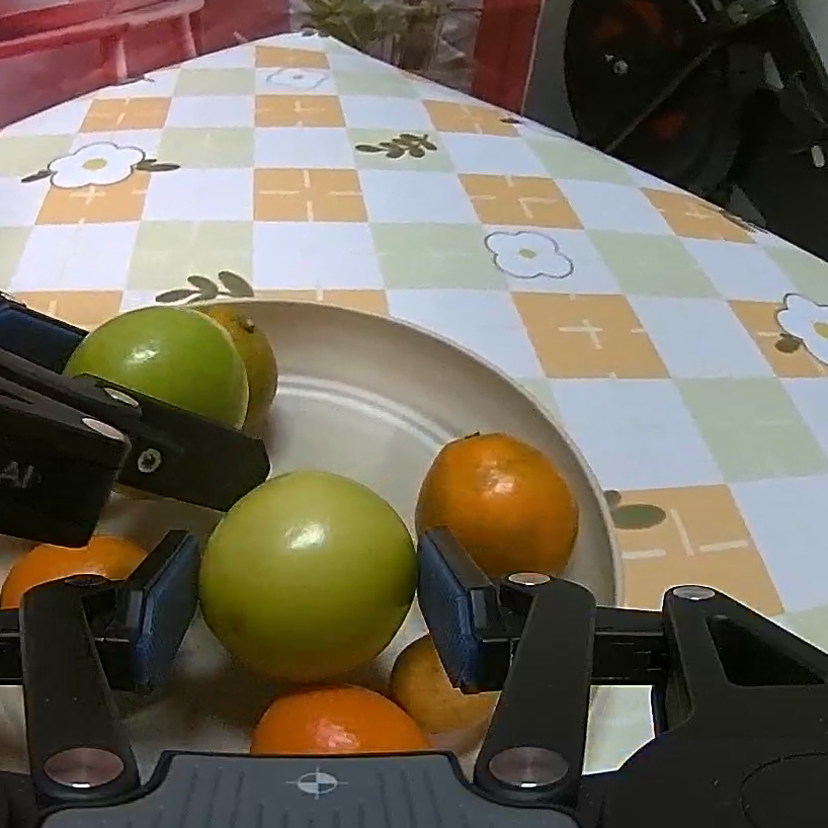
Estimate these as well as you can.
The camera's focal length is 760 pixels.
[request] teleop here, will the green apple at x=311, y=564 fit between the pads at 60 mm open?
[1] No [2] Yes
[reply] 2
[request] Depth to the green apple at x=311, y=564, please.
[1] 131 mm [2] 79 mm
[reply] 1
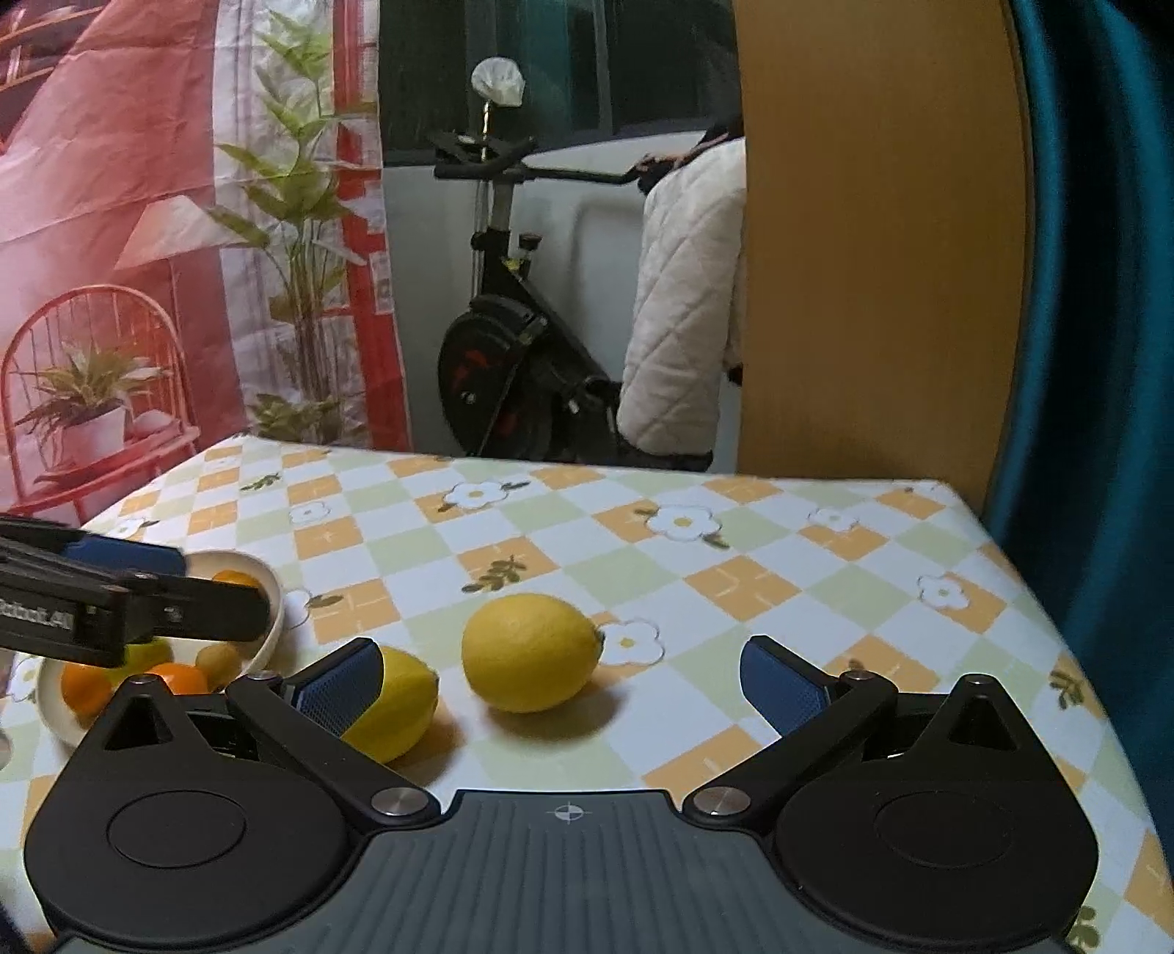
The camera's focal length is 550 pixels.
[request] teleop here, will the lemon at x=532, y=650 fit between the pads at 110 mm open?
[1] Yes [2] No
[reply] 1
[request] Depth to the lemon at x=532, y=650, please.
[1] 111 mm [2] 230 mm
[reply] 2
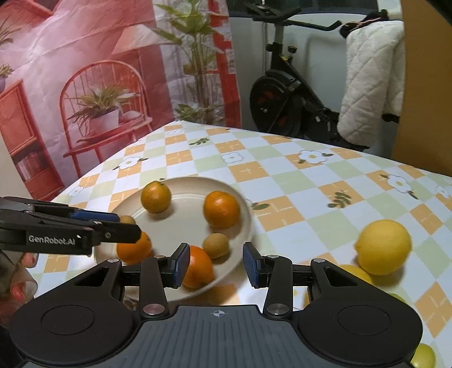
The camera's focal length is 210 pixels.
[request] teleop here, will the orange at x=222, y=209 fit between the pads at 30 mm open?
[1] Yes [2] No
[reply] 2
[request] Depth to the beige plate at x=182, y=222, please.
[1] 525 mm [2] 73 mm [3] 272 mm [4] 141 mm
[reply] 3
